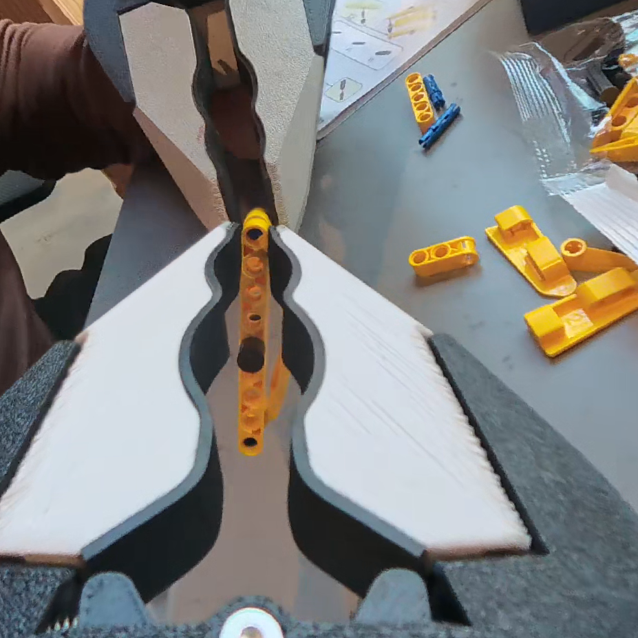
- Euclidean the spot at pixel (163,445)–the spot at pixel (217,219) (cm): 10.4
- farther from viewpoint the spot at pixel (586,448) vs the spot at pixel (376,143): spot at pixel (376,143)
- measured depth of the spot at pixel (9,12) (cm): 84.7
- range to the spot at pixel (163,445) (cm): 7.5
